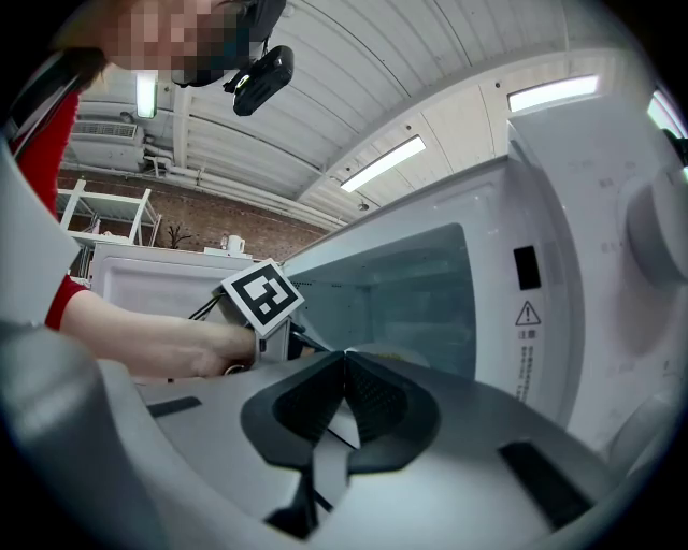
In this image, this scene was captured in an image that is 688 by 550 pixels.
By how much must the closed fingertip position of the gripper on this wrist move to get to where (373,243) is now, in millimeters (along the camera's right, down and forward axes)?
(28, -74, 12)

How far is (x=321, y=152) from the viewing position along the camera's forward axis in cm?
164.0

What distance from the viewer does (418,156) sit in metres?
1.658

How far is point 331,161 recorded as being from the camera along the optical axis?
1.696m

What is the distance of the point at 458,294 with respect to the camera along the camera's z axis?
0.809 feet

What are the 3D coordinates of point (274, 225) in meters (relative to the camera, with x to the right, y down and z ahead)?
(-1.073, -0.705, 2.290)

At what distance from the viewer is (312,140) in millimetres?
1476

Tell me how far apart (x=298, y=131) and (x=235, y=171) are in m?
1.069

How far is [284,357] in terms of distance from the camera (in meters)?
0.133

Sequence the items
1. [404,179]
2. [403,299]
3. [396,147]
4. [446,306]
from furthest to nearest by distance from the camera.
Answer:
[404,179] → [396,147] → [403,299] → [446,306]

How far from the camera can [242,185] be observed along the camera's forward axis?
1.674m

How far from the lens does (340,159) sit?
1574 mm

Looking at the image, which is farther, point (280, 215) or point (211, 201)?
point (280, 215)

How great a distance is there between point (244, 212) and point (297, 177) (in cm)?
88.4

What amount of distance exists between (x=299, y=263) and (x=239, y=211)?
2383mm

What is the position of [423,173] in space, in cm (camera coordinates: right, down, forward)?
(108.0, -137.3, 193.9)

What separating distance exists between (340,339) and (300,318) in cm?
10.8

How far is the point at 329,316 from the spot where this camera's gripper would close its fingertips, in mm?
214

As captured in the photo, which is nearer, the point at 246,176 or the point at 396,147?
the point at 396,147

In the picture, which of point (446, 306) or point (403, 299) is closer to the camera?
point (446, 306)

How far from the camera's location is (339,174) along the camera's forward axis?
2.011 metres

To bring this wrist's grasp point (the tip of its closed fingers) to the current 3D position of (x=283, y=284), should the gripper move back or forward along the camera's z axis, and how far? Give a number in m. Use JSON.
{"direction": "forward", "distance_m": 0.052}

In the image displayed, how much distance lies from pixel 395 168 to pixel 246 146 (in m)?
1.861

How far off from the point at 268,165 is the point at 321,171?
0.721 meters

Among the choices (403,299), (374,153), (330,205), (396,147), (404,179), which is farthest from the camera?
(330,205)

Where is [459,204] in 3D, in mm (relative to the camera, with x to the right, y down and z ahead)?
(62, -37, 74)

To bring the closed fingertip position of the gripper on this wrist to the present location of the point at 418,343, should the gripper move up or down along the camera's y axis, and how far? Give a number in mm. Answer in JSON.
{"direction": "down", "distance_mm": 92}
